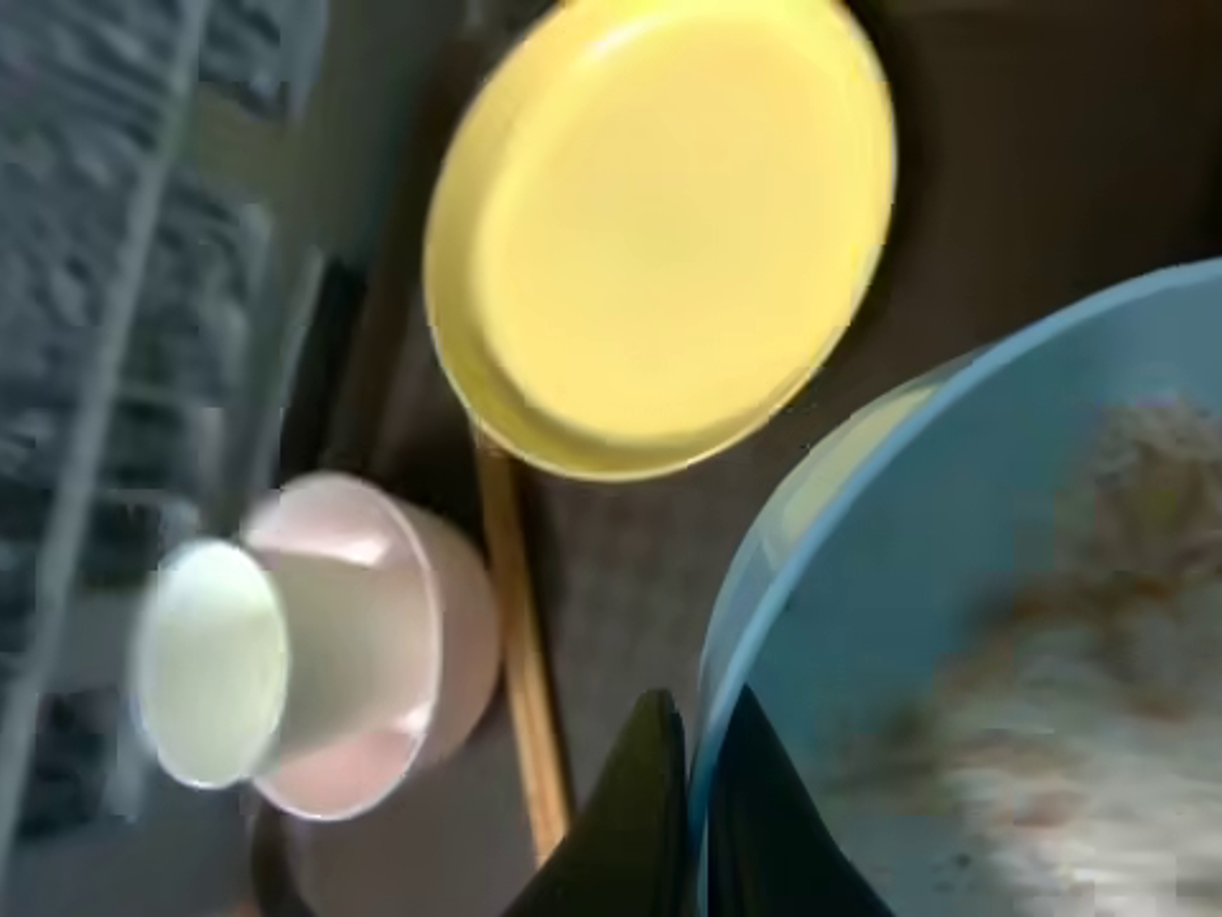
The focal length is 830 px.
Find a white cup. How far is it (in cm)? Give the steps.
Position in the image: (212, 666)
Edges: (133, 664), (436, 664)
Size in the image = 436 − 133 = 303 px
True size ≈ 9.9 cm
Depth = focal length × true size / size in the image = 830 × 9.9 / 303 = 27.1 cm
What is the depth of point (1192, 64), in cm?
22.3
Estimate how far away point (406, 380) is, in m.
0.352
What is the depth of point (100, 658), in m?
0.303
